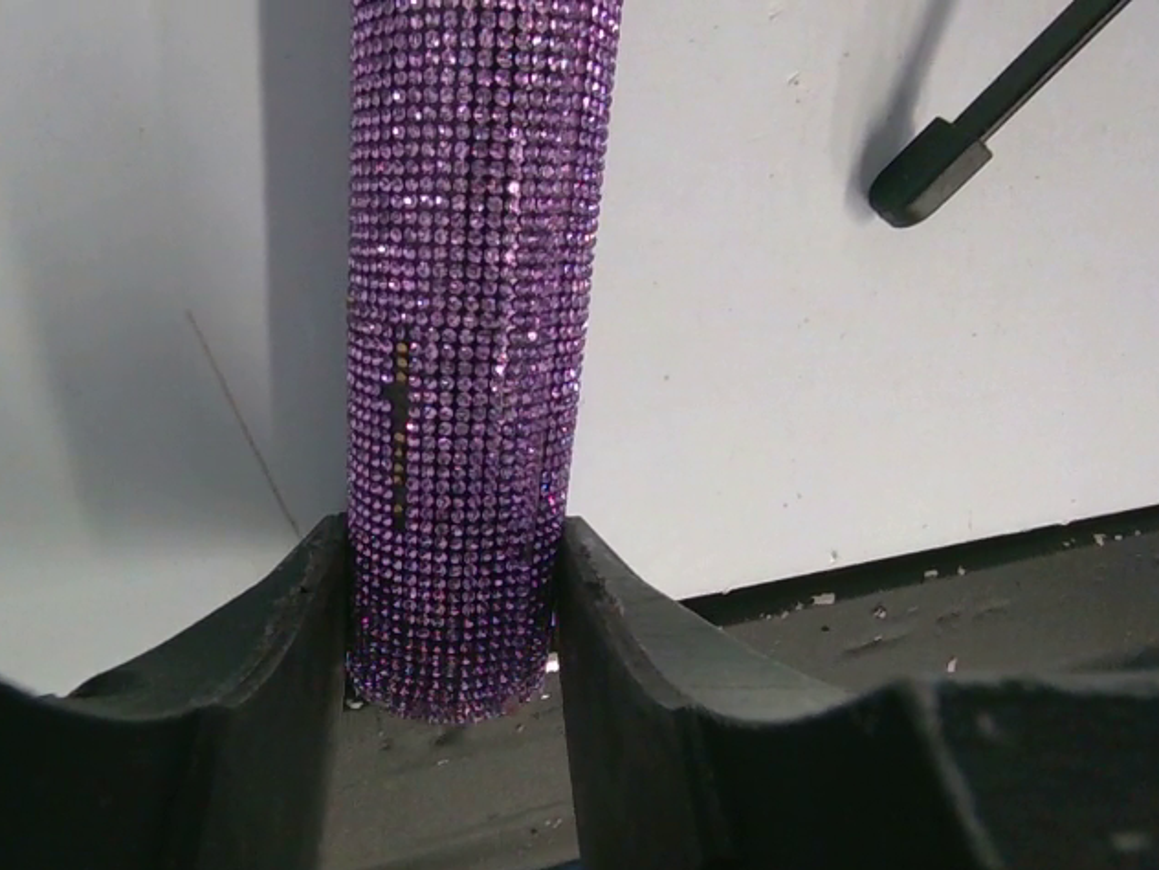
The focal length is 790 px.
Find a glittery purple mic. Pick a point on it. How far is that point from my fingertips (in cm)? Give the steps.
Where the fingertips would meet: at (457, 543), depth ≈ 14.9 cm
Glittery purple mic: at (475, 314), depth ≈ 11.5 cm
Ahead = object depth - fingertip depth = 11.5 - 14.9 = -3.4 cm
Right of the fingertips ≈ 0.3 cm
Down from the fingertips ≈ -3.7 cm
Straight-line distance = √(ahead² + right² + down²) = √((-3.4)² + 0.3² + (-3.7)²) = 5.0 cm
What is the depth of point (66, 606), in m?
0.139
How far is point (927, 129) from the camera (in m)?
0.165
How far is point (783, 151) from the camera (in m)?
0.164
